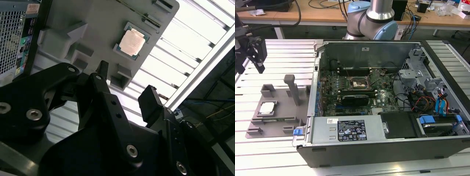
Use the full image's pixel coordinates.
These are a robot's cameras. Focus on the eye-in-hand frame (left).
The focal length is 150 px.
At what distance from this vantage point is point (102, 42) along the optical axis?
0.31m

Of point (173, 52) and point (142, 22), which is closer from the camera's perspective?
point (142, 22)

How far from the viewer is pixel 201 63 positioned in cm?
33.0

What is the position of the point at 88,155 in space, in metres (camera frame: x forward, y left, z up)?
(0.061, 0.012, -0.029)

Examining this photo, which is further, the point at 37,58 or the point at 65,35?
the point at 37,58

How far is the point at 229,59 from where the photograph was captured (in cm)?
112.7

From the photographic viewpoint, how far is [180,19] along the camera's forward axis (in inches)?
11.36

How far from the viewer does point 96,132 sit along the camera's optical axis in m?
0.07

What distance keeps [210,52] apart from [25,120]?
36.7 centimetres

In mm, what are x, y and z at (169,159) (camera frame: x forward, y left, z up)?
(68, -25, -34)

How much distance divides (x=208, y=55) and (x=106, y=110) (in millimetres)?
331

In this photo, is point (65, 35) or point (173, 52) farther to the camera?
point (173, 52)

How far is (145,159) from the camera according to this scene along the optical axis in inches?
2.69

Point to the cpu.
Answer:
(131,41)

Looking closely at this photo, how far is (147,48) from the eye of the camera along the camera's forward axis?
309mm

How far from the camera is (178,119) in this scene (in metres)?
1.42

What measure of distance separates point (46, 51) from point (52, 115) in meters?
0.28

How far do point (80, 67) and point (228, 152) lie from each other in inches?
59.17
